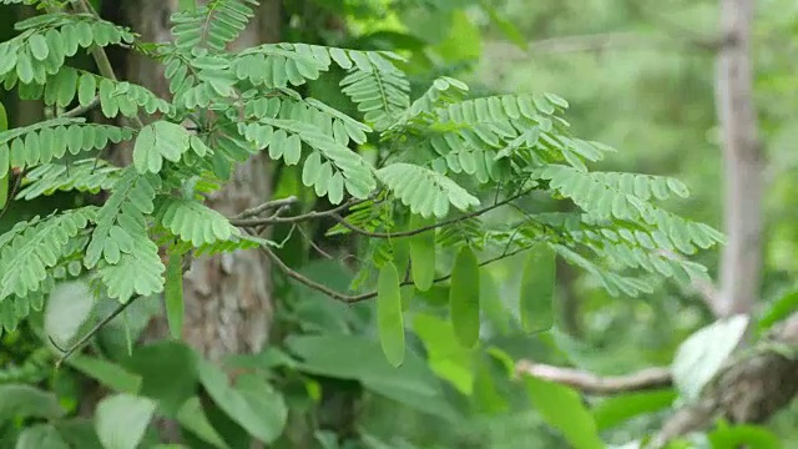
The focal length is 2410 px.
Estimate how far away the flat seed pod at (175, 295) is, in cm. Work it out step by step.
Opposite edges: (172, 253), (174, 337)
Physical span ≈ 6.1 cm
Span in the image = sqrt((174 - 172)^2 + (337 - 253)^2) = 84 px
Distance from the camera = focal length * physical span / span in the image = 2410 * 6.1 / 84 = 175.0 cm
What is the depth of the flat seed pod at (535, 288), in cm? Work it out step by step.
Opposite edges: (539, 243), (534, 333)
Physical span ≈ 6.5 cm
Span in the image = sqrt((539 - 534)^2 + (333 - 243)^2) = 90 px
Distance from the camera = focal length * physical span / span in the image = 2410 * 6.5 / 90 = 174.1 cm
